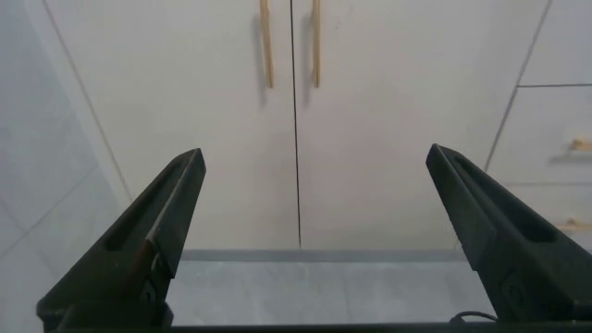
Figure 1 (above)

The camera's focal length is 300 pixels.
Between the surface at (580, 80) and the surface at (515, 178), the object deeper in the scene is the surface at (515, 178).
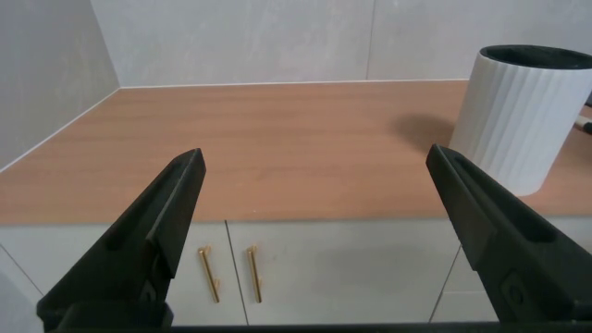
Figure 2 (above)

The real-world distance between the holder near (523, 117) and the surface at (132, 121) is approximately seventy-nine centimetres.
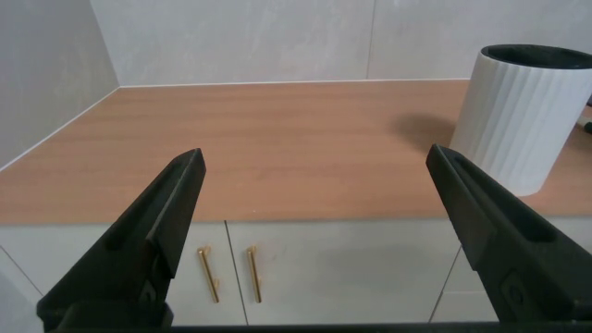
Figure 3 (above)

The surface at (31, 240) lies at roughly forty-nine centimetres from the camera.
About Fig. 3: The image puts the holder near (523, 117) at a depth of forty centimetres.
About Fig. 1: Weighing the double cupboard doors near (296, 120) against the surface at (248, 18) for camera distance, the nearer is the surface at (248, 18).
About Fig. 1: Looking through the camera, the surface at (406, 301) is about eighty-two centimetres away.
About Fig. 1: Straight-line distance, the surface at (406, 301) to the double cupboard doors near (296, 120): fifty-nine centimetres.
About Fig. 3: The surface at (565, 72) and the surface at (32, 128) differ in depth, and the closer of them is the surface at (565, 72).
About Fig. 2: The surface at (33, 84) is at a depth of sixty-four centimetres.
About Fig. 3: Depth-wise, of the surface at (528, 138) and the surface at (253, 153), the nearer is the surface at (528, 138).
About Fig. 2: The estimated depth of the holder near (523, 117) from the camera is forty centimetres.
